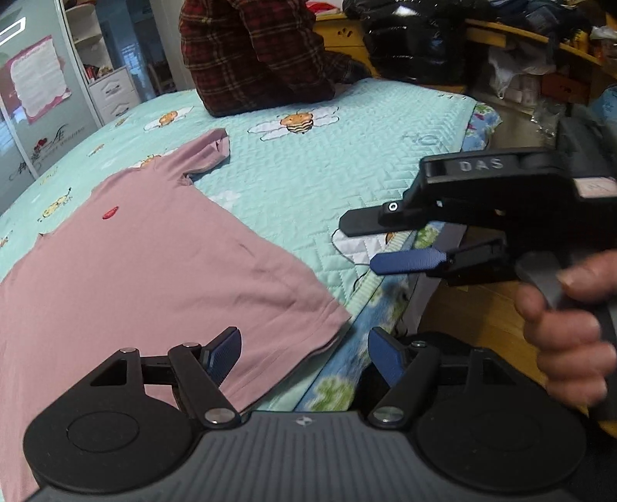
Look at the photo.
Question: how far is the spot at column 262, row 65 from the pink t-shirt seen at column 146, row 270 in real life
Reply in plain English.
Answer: Just about 56.4 cm.

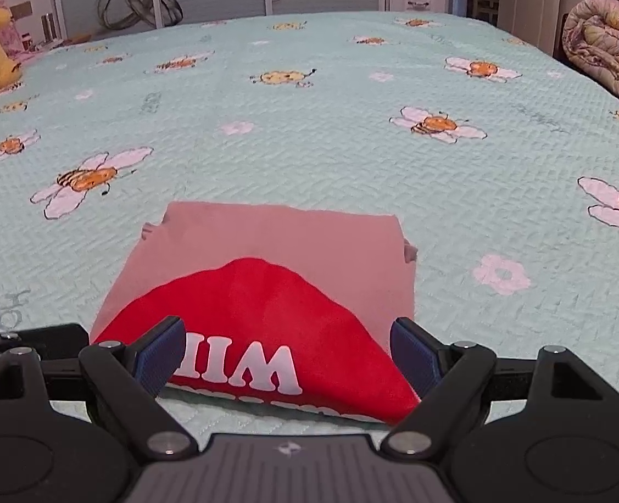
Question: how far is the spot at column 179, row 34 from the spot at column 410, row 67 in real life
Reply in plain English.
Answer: Just about 87.3 cm.

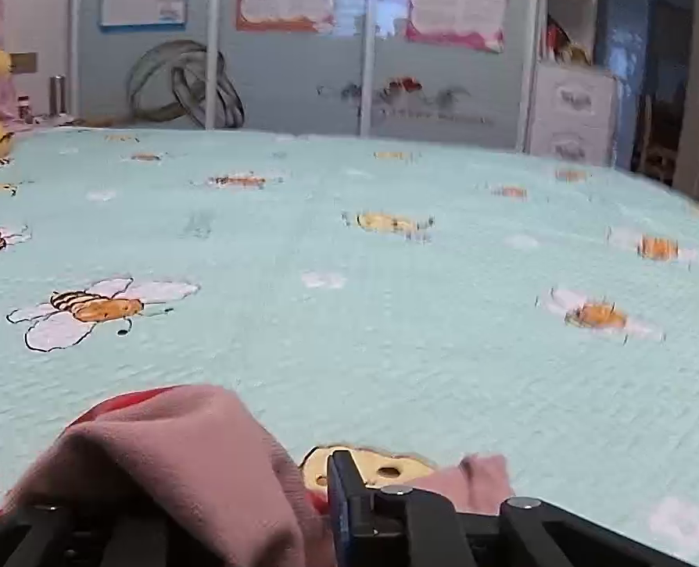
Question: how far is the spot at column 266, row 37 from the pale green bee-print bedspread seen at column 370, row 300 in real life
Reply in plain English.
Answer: Just about 207.8 cm.

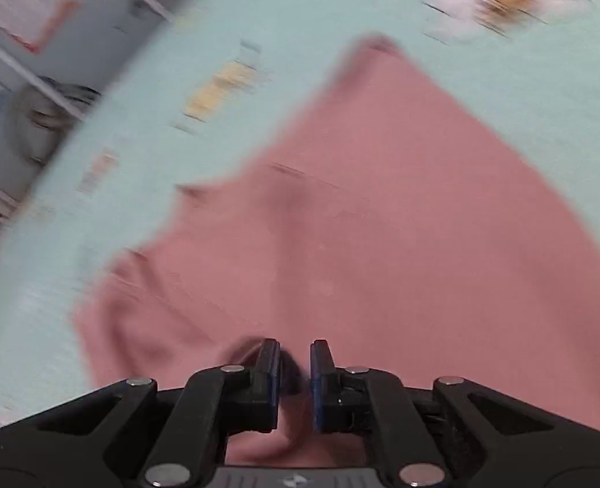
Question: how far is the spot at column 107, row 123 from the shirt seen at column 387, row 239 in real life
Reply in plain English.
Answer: Just about 86.4 cm.

